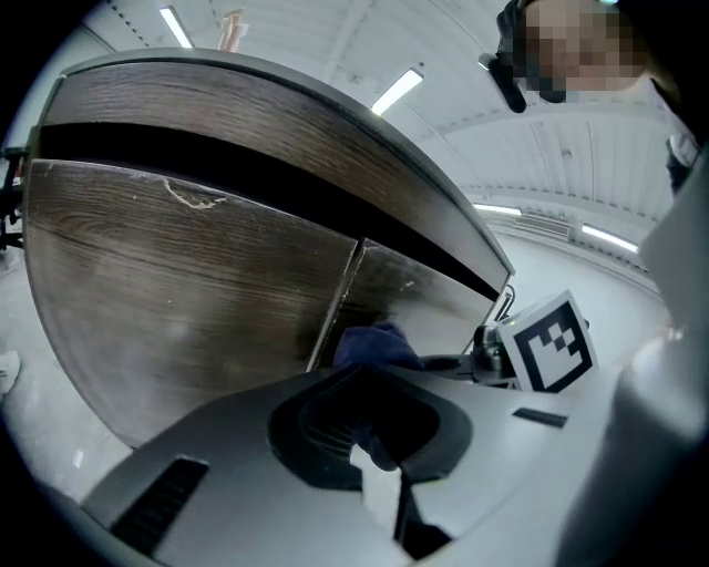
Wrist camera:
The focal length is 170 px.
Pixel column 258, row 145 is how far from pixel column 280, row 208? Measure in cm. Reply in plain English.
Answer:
The distance separating pixel column 280, row 208 and pixel column 258, row 145 is roughly 4.3 cm.
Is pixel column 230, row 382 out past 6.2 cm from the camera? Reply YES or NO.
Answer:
YES
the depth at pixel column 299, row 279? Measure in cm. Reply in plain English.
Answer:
The depth of pixel column 299, row 279 is 12.8 cm.
